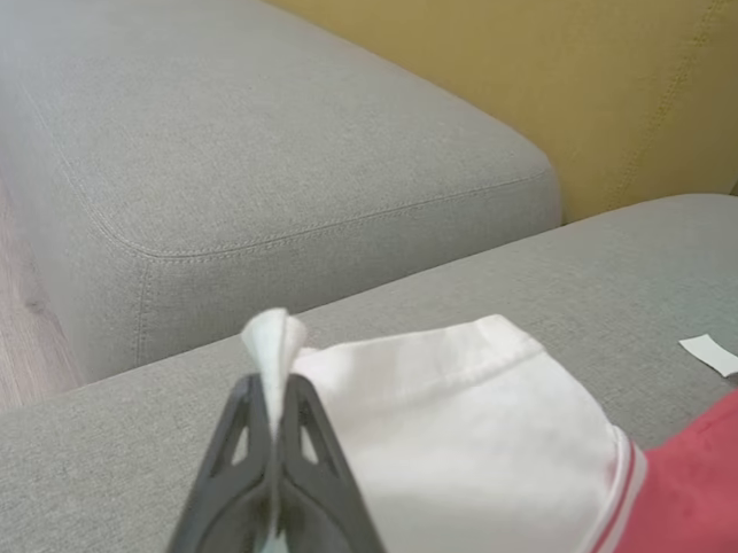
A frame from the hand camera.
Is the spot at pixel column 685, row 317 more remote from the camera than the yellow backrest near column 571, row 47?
no
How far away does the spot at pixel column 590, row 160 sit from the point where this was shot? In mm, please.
752 mm
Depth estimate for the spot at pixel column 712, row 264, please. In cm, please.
48.2 cm
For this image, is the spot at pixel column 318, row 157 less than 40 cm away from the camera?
no
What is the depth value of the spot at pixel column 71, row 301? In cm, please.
50.4 cm
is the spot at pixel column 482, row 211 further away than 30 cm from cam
yes
